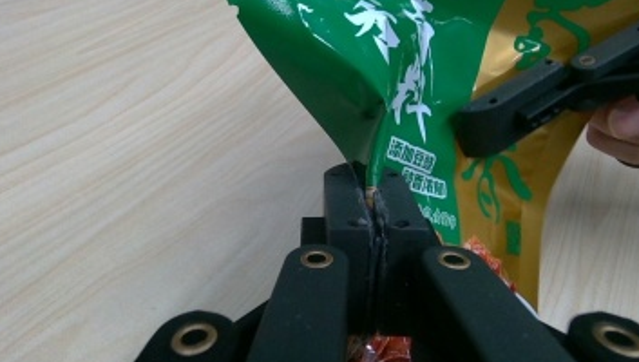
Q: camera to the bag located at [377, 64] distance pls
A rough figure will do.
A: 9 centimetres.
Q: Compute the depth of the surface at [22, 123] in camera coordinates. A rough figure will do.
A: 23 centimetres.
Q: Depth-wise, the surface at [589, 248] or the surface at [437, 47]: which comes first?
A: The surface at [437, 47].
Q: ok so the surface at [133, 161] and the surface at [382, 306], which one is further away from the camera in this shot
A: The surface at [133, 161].
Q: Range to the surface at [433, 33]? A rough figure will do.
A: 13 centimetres.
